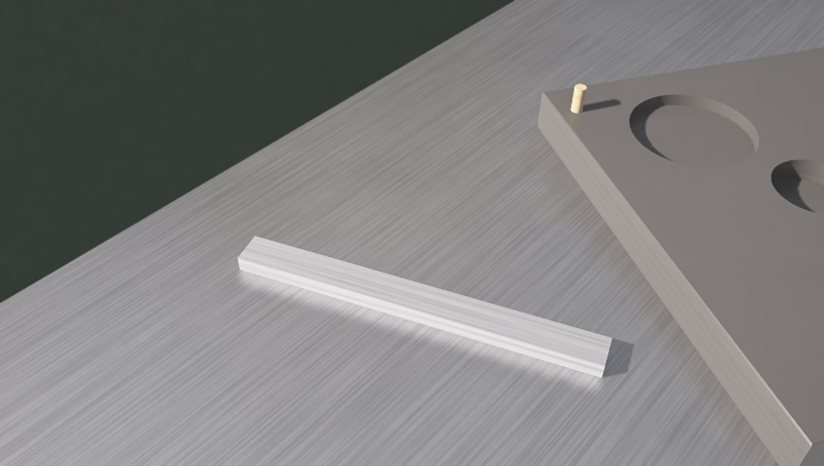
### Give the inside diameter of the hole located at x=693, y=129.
4.9 centimeters.

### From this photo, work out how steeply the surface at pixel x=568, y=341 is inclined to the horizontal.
0 degrees.

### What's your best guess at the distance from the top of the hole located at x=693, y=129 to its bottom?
0.5 centimeters.

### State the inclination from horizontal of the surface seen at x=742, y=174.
0 degrees.

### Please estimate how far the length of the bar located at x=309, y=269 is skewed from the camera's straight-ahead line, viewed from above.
70 degrees.

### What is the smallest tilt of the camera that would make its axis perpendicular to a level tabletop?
47 degrees.

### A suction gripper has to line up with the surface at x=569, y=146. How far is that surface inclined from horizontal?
90 degrees.

